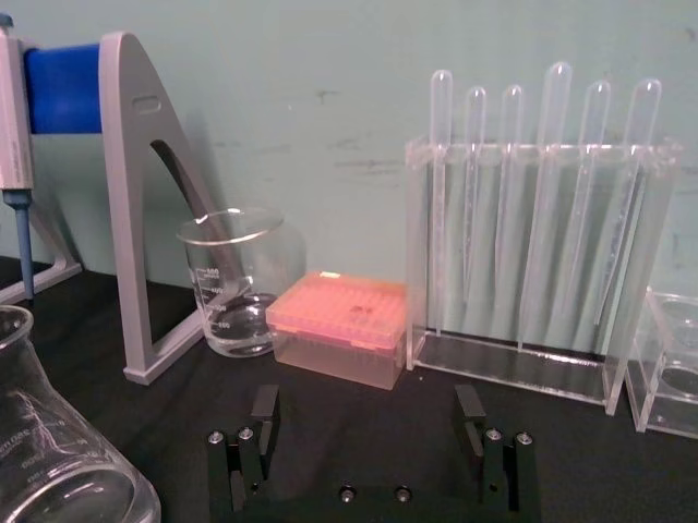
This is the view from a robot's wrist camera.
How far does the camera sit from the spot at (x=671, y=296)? 31.8 centimetres
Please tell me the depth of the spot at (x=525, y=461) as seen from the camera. 12.9 centimetres
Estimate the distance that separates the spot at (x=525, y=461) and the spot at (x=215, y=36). 40.3 centimetres
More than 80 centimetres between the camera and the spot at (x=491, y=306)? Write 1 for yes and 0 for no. 0
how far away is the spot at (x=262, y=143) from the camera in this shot 41.0 centimetres
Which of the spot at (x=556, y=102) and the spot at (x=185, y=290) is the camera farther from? the spot at (x=185, y=290)
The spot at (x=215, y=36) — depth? 38.2 centimetres
